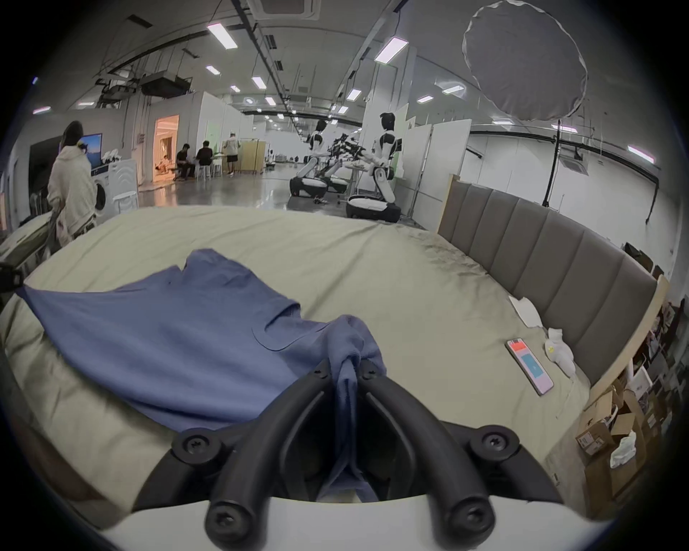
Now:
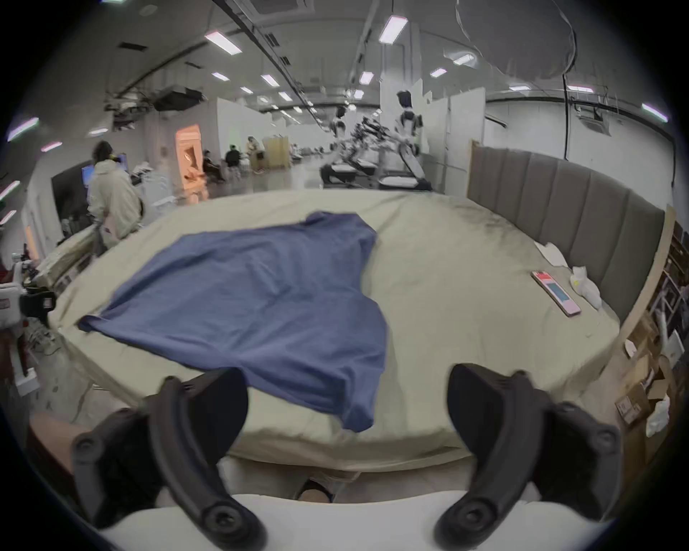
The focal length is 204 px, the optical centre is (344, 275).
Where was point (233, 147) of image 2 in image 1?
[206, 145]
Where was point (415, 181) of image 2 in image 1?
[384, 205]
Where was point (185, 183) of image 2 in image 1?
[155, 174]
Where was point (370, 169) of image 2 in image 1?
[341, 185]
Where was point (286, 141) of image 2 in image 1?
[263, 146]
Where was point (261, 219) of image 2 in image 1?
[203, 246]
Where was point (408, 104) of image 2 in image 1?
[390, 127]
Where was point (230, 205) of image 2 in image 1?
[179, 218]
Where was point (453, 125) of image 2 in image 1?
[431, 152]
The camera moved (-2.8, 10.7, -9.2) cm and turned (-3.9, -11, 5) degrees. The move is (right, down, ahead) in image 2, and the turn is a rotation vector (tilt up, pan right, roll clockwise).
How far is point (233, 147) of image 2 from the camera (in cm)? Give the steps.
Same point in image 1: (206, 145)
Lens distortion: too large to triangulate
Depth by eye ~ 496.3 cm
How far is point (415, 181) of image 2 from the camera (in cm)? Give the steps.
Same point in image 1: (384, 205)
Lens distortion: too large to triangulate
Depth by eye ~ 240.4 cm
